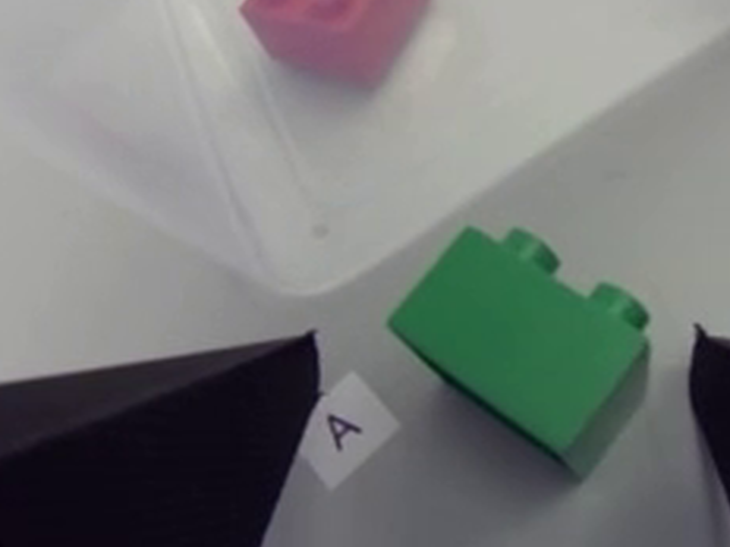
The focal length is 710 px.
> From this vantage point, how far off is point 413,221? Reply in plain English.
I'd say 14.0 cm.
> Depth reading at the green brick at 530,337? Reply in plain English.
Looks like 8.7 cm.
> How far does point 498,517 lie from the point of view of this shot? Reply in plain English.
Roughly 11.3 cm.
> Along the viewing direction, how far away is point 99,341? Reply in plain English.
Roughly 15.7 cm from the viewpoint.
